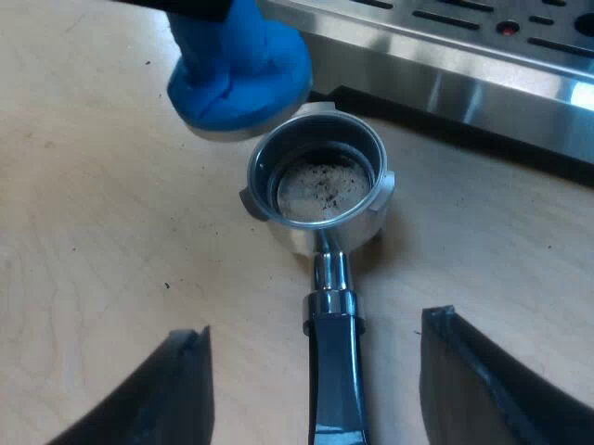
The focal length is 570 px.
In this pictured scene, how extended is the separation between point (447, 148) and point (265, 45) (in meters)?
0.156

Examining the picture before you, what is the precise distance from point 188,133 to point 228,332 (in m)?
0.147

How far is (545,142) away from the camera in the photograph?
26.9cm

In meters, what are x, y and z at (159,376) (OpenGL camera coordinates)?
(-0.024, -0.024, -0.093)

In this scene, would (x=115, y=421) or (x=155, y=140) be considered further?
(x=155, y=140)

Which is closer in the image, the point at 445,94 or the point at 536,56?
the point at 536,56

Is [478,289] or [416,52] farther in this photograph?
[416,52]

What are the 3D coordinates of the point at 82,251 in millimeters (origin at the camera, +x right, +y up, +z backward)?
(-125, -11, -320)

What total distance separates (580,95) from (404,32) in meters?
0.092

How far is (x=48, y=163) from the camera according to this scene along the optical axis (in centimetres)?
36.8

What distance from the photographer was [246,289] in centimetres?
28.5

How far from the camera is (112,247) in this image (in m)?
0.317

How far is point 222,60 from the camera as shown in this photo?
0.183 metres

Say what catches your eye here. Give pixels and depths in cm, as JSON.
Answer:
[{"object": "blue tamper", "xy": [241, 79], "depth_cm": 18.8}, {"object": "holder", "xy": [320, 190], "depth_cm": 25.5}]

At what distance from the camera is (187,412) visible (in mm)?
100

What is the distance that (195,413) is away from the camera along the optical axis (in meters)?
0.106

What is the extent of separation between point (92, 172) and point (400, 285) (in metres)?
0.207

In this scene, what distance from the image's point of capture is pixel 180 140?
14.12 inches
